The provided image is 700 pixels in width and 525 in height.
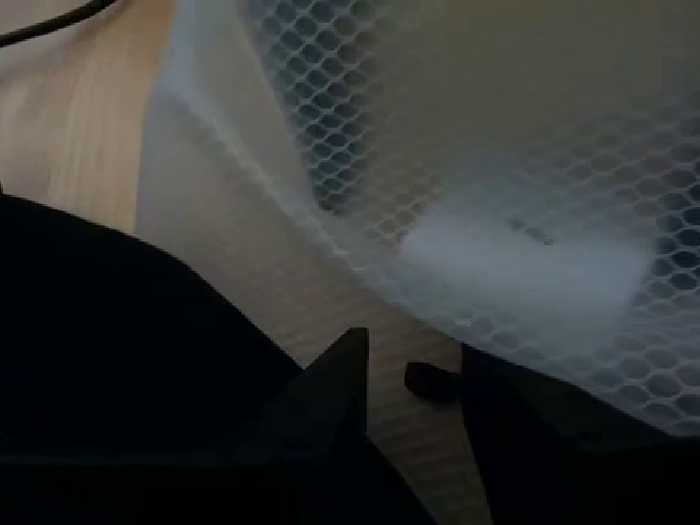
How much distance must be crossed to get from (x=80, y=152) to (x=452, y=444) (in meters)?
0.178

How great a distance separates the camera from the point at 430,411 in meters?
0.109

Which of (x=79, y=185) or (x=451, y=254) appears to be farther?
(x=79, y=185)

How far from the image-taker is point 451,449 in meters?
0.107

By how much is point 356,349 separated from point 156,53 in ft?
0.565

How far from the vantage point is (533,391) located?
70mm

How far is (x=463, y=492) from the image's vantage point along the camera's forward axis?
10.4 cm

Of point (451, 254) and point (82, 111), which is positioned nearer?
point (451, 254)

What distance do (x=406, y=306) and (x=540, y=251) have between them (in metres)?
0.032

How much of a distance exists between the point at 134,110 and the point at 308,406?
16.7cm

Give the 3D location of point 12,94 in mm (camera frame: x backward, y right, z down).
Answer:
(-222, -157, -78)

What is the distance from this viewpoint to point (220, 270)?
136 mm

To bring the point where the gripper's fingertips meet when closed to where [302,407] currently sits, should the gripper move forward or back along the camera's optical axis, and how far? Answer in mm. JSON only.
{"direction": "back", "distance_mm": 41}

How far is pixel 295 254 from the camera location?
0.126 metres

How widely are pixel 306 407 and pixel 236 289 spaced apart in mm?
69

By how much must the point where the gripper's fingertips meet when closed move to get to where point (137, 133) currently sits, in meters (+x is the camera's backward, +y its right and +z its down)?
(-0.076, -0.095, -0.070)

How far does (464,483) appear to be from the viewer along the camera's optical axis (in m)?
0.105

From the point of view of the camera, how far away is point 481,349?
8.9 centimetres

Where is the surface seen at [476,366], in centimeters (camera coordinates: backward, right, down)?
(-8.6, 2.3, 1.9)

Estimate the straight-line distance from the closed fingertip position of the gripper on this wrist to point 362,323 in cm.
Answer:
1.3

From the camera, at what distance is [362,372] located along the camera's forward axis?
8.5 cm

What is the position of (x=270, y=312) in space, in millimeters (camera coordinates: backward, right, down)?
(-126, -21, 13)

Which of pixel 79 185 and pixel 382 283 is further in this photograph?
pixel 79 185

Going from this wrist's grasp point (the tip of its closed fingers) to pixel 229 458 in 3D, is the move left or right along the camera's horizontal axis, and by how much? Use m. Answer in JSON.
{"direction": "left", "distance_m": 0.022}
